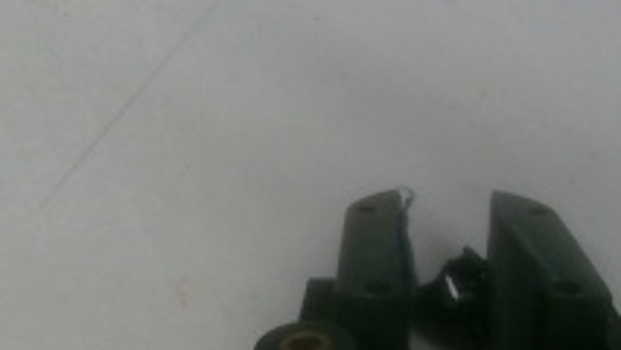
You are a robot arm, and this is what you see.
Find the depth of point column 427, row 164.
12.1 centimetres
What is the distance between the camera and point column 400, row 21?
13.7 centimetres
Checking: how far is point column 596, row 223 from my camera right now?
11.3 centimetres
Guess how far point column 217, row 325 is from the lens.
11.1 centimetres
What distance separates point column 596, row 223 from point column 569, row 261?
4.4 centimetres
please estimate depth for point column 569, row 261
7.4 centimetres
